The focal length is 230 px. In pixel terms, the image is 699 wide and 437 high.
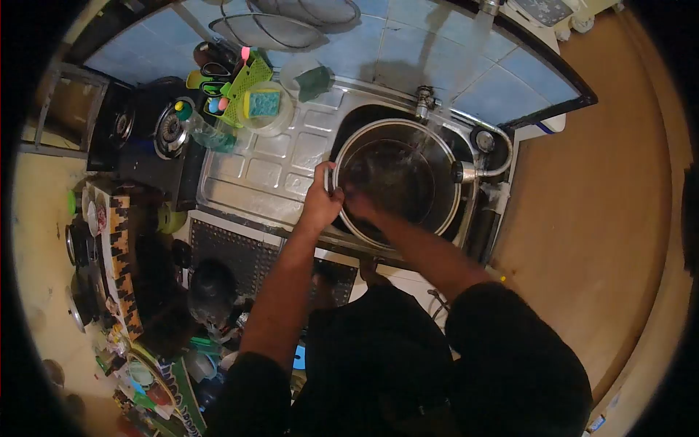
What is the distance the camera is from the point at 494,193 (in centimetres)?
46.0

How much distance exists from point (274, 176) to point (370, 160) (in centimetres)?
29.0

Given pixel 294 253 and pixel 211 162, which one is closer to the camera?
pixel 294 253

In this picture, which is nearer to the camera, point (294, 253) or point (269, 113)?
point (294, 253)

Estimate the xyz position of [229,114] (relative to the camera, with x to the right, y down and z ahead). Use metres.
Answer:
(-0.298, -0.245, 0.422)

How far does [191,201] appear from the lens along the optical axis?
49.1 cm

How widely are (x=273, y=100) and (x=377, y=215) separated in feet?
1.233

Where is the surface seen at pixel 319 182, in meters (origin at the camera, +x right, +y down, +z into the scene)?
(-0.074, -0.074, 0.431)

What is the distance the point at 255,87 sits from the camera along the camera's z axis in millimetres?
429

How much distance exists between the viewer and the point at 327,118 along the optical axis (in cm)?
52.4

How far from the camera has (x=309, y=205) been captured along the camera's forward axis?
1.378 feet

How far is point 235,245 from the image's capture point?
1250mm

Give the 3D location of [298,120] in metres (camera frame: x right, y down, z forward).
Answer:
(-0.148, -0.249, 0.514)

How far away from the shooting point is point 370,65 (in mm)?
410

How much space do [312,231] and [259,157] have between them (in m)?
0.275

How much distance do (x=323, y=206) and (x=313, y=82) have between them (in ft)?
0.901

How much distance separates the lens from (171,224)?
1085 millimetres

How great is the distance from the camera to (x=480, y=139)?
1.684ft

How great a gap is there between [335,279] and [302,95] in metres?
1.040

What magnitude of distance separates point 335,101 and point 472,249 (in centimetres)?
51.1
